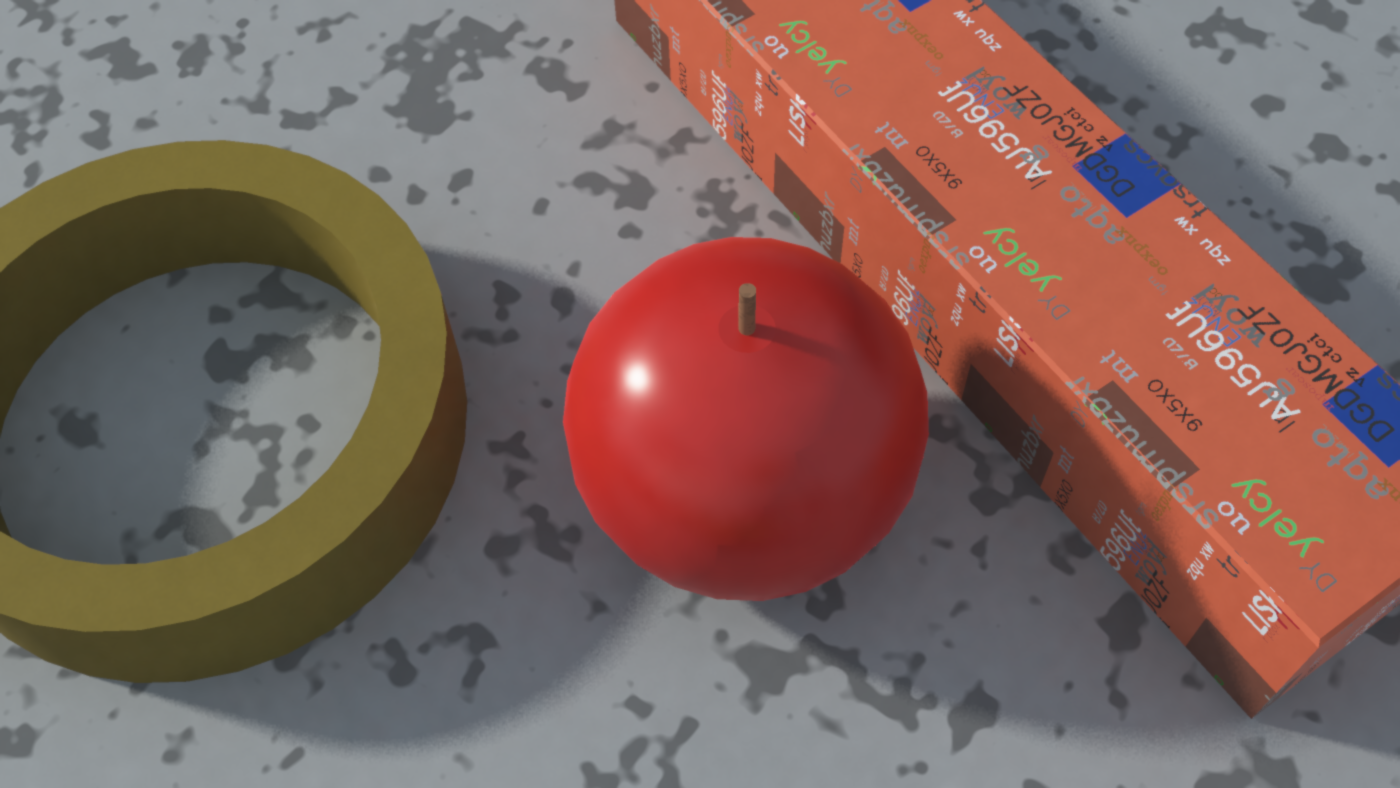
[request] Calculate the distance from the surface at [1168, 505] to the surface at [410, 190]. Measure in centimetres. Round it.
[reply] 16 cm
[request] Depth estimate for the surface at [410, 190], please. Measure in centimetres. Round it.
[reply] 31 cm
[request] How long would a straight line from the surface at [1071, 391] to the surface at [1290, 490] be? Measure in centimetres. Round it.
[reply] 4 cm
[request] How much farther away does the surface at [366, 362] sit than the surface at [1071, 391]? Measure in centimetres. Round it.
[reply] 4 cm
[request] Estimate how far from the lens the surface at [1168, 505] is. Measure in centimetres. Round it.
[reply] 24 cm
